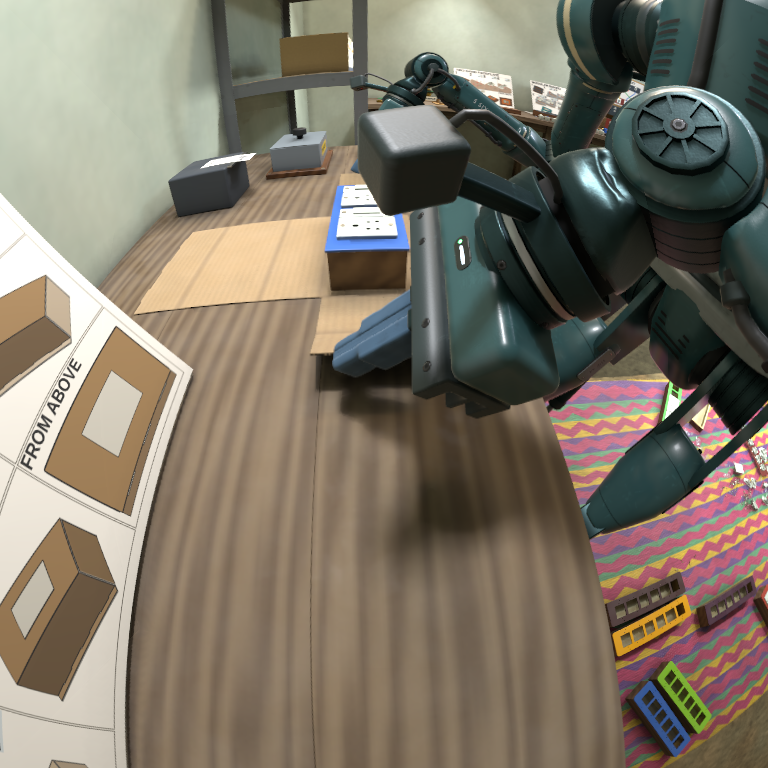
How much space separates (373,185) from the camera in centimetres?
8.8

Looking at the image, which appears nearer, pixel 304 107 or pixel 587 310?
pixel 587 310

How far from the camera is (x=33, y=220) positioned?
9.64 inches

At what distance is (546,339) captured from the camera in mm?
142

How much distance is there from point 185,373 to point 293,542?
167 mm

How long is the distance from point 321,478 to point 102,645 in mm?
179

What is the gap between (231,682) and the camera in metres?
0.136

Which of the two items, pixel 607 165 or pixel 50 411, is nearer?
pixel 607 165

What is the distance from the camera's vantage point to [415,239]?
178mm

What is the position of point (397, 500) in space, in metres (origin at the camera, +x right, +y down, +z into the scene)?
(0.008, 0.071, 0.214)

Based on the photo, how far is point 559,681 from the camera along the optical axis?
13.5 centimetres

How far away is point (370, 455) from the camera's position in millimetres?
235

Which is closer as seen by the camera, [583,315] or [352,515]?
[583,315]

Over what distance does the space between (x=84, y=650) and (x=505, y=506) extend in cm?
26.9

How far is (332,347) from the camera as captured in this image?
259mm

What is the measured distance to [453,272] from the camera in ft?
0.480

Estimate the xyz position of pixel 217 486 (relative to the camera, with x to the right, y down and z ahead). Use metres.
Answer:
(-0.110, 0.068, 0.216)

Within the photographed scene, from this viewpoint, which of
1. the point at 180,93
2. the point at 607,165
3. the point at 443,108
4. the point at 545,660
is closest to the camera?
the point at 607,165

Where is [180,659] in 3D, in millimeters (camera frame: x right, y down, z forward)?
(-116, 156, 140)

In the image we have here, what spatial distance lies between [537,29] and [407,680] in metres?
3.165

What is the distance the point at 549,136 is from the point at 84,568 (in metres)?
2.698

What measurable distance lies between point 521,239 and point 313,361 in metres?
0.206

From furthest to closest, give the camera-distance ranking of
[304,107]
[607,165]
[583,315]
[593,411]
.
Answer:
1. [304,107]
2. [593,411]
3. [583,315]
4. [607,165]
